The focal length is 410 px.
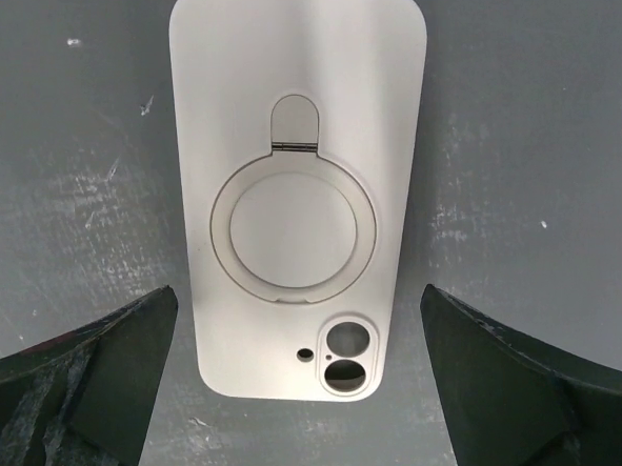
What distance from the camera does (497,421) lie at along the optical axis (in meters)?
0.090

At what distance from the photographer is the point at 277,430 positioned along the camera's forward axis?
0.636ft

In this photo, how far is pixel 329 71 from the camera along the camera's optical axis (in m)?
0.126

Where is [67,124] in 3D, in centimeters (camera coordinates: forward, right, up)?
(14.0, -8.3, 3.7)

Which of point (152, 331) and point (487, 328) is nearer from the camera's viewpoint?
point (487, 328)

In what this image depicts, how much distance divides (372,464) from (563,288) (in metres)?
0.123

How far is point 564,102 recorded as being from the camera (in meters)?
0.136

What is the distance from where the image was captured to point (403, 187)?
138mm

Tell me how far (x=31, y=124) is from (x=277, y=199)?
0.291 ft

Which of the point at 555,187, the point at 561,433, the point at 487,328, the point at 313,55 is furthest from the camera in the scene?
the point at 555,187

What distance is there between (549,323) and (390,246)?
0.266 feet

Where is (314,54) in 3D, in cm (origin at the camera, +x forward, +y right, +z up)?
(12.4, 0.1, 5.4)

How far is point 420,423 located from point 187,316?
4.65 inches

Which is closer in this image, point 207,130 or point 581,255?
point 207,130

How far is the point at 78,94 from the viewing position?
13.7 cm

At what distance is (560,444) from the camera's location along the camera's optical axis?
0.068 m

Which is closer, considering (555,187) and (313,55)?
(313,55)

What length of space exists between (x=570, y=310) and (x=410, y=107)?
110 mm

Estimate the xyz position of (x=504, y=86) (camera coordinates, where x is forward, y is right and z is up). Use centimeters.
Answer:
(13.4, 6.3, 4.8)

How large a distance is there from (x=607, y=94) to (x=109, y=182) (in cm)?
17.3

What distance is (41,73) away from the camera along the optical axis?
0.440 feet

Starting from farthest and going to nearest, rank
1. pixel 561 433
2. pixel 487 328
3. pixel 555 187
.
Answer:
pixel 555 187 → pixel 487 328 → pixel 561 433

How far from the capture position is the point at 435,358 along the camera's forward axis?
13.4cm
